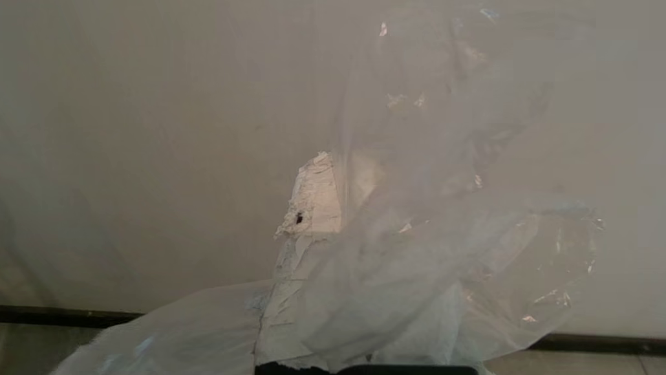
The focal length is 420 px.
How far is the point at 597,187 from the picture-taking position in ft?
1.66

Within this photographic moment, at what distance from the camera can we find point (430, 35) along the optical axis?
0.36 meters

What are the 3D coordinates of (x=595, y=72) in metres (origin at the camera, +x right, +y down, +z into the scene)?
(0.241, -0.106, 0.401)

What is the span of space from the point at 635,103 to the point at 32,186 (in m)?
0.69

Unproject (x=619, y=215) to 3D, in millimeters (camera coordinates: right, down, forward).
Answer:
(357, 35, 543)

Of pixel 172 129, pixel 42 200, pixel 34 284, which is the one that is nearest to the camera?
pixel 172 129

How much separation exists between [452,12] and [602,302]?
0.58 meters

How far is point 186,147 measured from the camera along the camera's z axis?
46.5 centimetres

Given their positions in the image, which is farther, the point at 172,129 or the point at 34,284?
the point at 34,284

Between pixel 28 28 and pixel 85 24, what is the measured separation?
0.182 feet

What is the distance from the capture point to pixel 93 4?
352 mm

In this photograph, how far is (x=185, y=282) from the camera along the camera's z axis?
26.36 inches

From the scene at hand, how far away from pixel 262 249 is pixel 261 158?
6.92 inches

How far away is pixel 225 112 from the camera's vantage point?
16.94 inches

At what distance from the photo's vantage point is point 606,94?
0.42 metres

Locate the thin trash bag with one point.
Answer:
[436, 242]

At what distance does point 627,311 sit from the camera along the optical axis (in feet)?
2.35

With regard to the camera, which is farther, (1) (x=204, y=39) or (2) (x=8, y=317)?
(2) (x=8, y=317)
